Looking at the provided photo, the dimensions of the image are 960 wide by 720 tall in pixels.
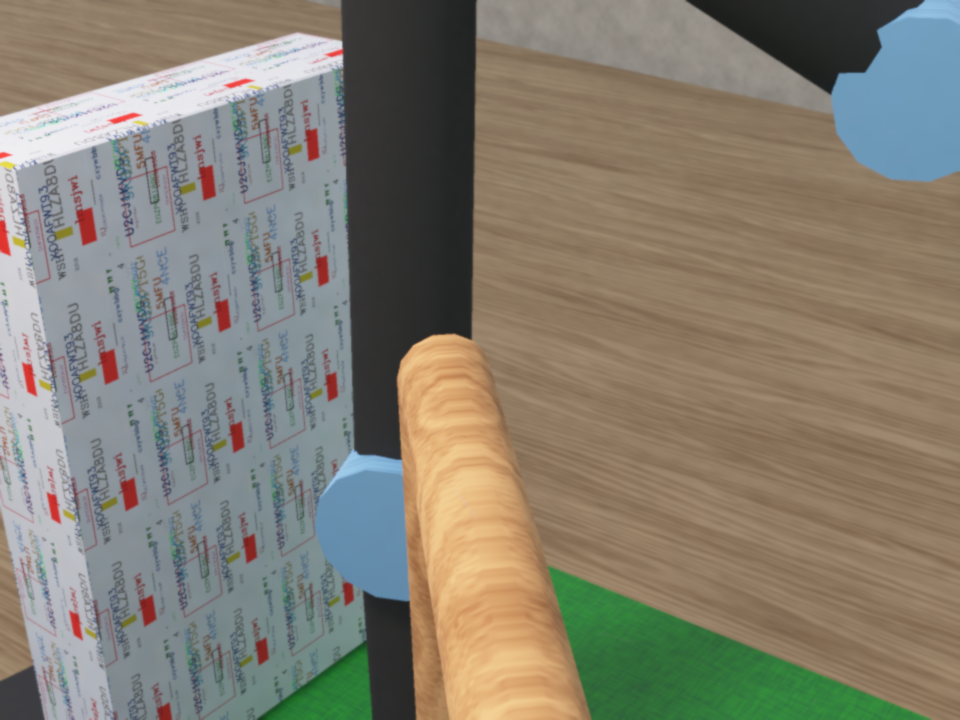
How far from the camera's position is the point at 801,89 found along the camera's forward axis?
3.65 meters

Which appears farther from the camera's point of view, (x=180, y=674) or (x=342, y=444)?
(x=342, y=444)

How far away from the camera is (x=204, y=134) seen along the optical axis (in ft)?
1.83

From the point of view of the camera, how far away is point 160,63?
4.21 m

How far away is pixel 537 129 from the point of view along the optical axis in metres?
3.56

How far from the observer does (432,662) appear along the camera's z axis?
1.410 ft

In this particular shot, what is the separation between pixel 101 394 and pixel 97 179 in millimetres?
86

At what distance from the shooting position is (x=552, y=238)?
2904mm

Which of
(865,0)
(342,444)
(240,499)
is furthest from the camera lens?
(342,444)

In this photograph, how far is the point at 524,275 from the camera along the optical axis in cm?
273.8

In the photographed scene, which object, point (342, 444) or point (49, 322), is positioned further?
point (342, 444)

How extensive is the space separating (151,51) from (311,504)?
3915mm

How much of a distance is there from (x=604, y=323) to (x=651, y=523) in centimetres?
64.6

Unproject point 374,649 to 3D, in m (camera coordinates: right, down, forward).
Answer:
(-0.041, 0.114, 0.557)

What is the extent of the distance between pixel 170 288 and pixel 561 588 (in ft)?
1.02

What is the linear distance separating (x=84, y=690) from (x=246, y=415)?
0.454ft

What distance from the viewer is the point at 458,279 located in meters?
0.48

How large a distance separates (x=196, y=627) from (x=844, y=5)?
1.249 ft

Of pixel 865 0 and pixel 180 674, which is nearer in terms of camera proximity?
pixel 865 0

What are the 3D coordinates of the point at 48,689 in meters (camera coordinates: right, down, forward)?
(-0.195, 0.149, 0.640)

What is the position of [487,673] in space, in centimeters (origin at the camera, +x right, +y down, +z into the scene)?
(0.1, 5.9, 26.6)

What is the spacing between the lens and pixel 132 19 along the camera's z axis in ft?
15.49

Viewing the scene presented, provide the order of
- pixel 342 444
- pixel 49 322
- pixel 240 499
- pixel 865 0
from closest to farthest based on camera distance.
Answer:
pixel 865 0 → pixel 49 322 → pixel 240 499 → pixel 342 444
